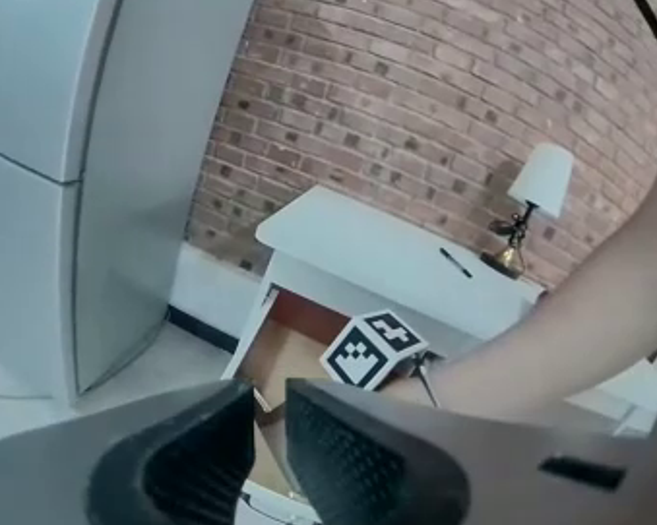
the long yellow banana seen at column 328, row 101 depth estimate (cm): not found
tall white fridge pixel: column 97, row 62
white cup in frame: nope
